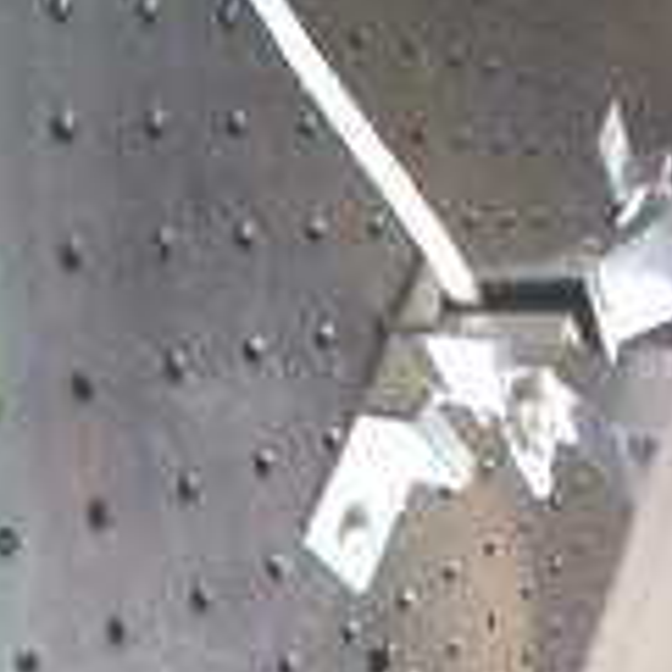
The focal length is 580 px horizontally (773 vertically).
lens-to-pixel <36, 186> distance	128 millimetres
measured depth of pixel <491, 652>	229 millimetres
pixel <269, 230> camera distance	168 millimetres
